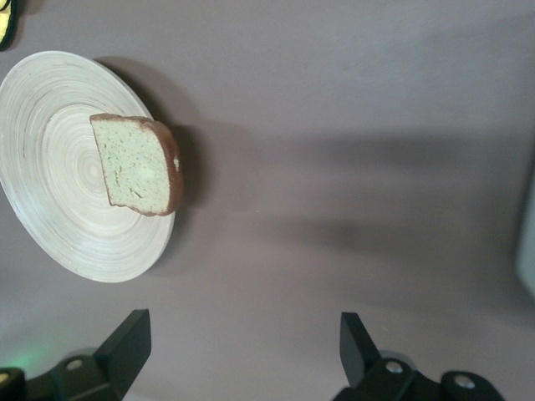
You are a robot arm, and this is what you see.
Tell me how the hand must move, in its own frame, to be at the plate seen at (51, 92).
A. left 10 inches, down 7 inches, forward 10 inches
B. right 10 inches, down 7 inches, forward 10 inches
C. right 10 inches, up 7 inches, forward 10 inches
D. left 10 inches, up 7 inches, forward 10 inches
D
Need to align with the bread: what's my horizontal and vertical correction?
A. right 5 inches, down 4 inches
B. right 5 inches, up 4 inches
C. left 5 inches, up 4 inches
D. left 5 inches, down 4 inches
C
how far forward must the claw go to be level with the bread
A. 5 inches
B. 8 inches
B
